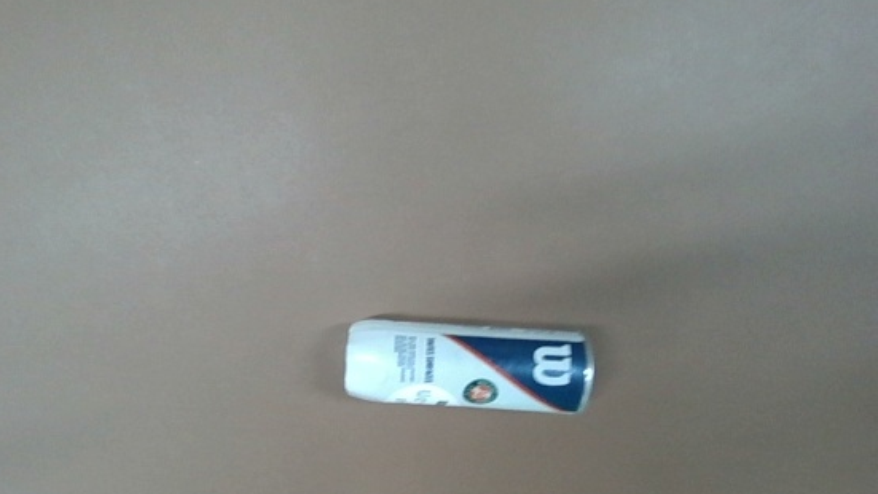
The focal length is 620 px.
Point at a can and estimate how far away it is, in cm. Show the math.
Position in the image: (466, 365)
Edge pixels: (344, 358), (595, 374)
Size in the image = √((595 − 344)² + (374 − 358)²) = 252 px
Physical size ≈ 21.5 cm
Distance from the camera = focal length × physical size ÷ size in the image = 620 × 21.5 ÷ 252 = 52.9 cm
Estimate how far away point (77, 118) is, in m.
0.560
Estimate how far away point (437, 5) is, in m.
0.530
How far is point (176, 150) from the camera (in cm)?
56.4
